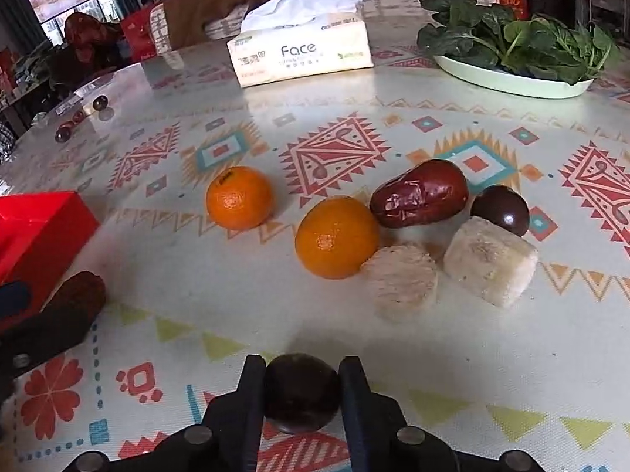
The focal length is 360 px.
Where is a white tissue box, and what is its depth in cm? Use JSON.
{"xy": [331, 41], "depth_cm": 29.4}
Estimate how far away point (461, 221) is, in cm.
16.4
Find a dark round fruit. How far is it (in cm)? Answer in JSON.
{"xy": [302, 387], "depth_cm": 11.0}
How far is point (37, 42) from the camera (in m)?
3.45
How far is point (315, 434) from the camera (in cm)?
12.0
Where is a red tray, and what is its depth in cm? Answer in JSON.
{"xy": [64, 224], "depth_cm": 21.5}
